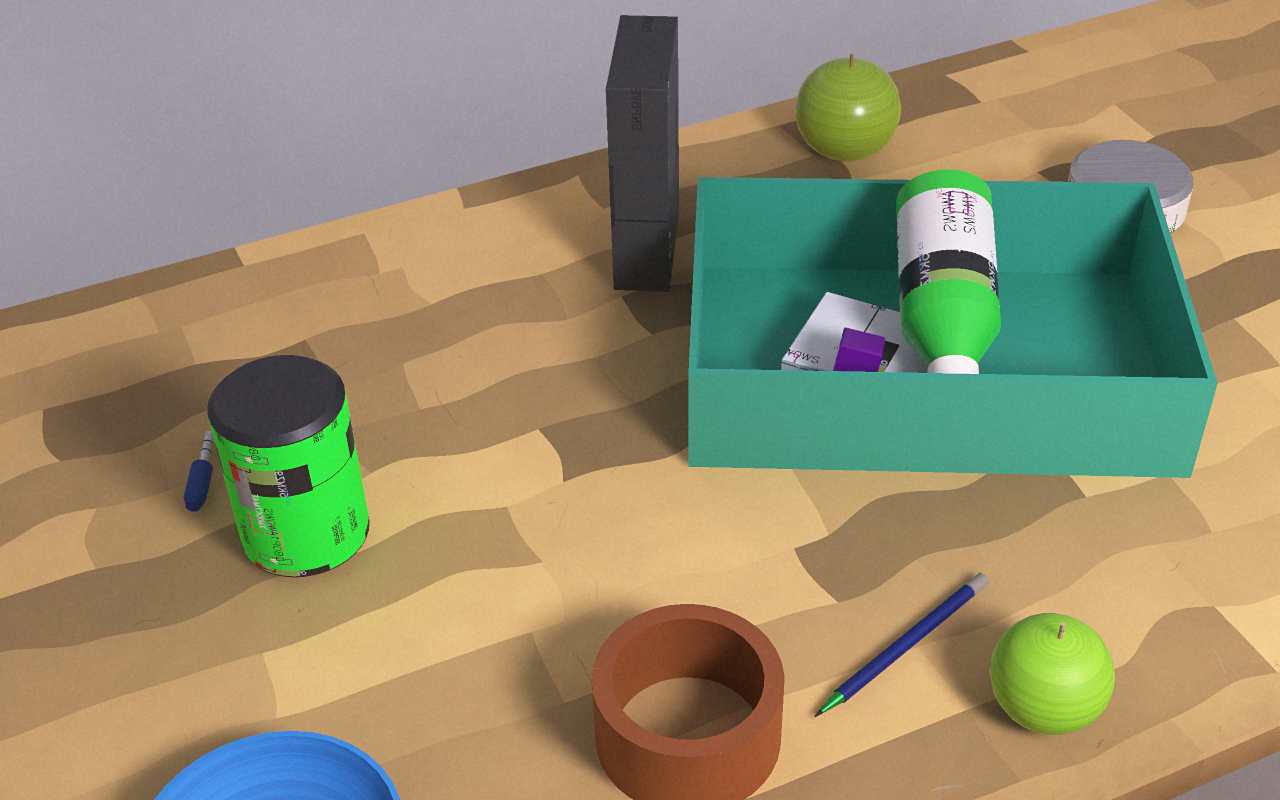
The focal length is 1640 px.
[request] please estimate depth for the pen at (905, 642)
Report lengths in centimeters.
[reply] 88.0 centimeters
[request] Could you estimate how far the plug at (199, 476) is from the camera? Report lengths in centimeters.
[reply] 98.0 centimeters
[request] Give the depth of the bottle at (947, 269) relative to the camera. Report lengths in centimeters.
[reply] 98.3 centimeters
